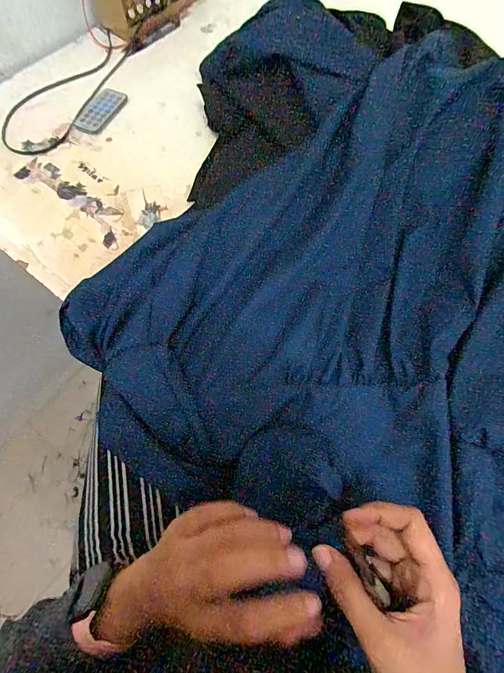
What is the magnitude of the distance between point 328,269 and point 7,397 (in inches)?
41.92

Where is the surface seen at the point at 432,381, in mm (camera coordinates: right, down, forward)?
(173, 43, 341)

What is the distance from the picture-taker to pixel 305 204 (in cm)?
38.7

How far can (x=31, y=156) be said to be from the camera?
48.6cm

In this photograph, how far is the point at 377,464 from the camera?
340 mm

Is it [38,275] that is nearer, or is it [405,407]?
[405,407]

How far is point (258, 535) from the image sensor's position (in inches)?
8.23

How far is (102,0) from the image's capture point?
548mm

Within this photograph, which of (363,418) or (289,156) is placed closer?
(363,418)

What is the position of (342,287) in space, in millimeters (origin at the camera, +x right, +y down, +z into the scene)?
(97, -53, 387)

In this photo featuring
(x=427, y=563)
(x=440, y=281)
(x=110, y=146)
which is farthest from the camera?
(x=110, y=146)

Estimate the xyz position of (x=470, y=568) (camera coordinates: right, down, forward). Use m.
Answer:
(0.182, 0.193, 0.297)

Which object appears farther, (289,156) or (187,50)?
(187,50)

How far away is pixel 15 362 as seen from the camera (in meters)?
1.022

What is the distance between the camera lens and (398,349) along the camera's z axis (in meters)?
0.362

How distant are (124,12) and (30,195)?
342 millimetres

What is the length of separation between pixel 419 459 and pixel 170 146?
1.598 feet

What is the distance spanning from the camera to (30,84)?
0.524m

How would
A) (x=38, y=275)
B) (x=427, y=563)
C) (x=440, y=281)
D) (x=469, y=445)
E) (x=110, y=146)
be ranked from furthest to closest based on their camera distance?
(x=110, y=146)
(x=38, y=275)
(x=440, y=281)
(x=469, y=445)
(x=427, y=563)

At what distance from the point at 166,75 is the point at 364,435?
586 millimetres

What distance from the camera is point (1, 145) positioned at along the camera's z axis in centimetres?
49.1

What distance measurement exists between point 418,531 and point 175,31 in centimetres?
76.2

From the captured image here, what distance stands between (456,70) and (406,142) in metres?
0.133
